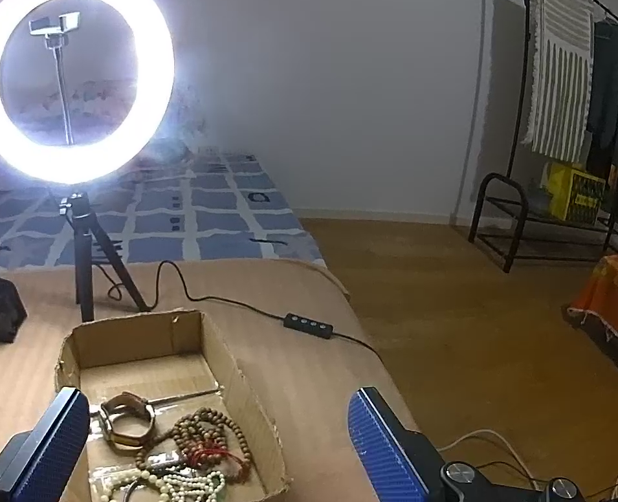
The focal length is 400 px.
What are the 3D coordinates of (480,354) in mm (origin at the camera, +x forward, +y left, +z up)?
(1111, -537, -294)

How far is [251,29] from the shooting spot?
57.94 inches

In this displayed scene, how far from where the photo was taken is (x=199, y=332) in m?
0.458

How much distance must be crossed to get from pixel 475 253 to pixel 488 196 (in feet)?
1.160

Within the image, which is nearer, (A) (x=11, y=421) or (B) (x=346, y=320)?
(A) (x=11, y=421)

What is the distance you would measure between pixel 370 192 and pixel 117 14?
1.697 meters

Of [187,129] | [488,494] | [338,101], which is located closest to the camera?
[488,494]

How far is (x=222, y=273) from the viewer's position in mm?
667

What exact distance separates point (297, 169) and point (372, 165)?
0.377 metres

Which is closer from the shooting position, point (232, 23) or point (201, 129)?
point (201, 129)

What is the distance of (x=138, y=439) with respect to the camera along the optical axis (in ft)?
1.033

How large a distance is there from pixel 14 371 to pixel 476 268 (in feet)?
5.603

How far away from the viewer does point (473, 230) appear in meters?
1.912

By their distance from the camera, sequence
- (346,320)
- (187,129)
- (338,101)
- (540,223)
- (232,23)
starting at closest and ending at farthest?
1. (346,320)
2. (187,129)
3. (232,23)
4. (338,101)
5. (540,223)

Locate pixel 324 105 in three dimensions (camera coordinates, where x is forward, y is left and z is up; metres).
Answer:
(1.707, -0.091, 0.647)

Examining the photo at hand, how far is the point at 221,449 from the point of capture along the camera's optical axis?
32.1 cm

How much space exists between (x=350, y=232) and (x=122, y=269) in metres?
1.405

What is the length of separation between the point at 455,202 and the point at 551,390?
1310 mm

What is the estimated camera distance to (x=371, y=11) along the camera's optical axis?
5.122 ft

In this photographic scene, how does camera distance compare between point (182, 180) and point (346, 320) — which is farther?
point (182, 180)

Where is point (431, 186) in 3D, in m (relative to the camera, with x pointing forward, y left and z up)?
(2.034, -0.658, 0.343)

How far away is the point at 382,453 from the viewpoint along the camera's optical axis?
3.71 inches

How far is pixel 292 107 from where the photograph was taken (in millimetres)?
1672
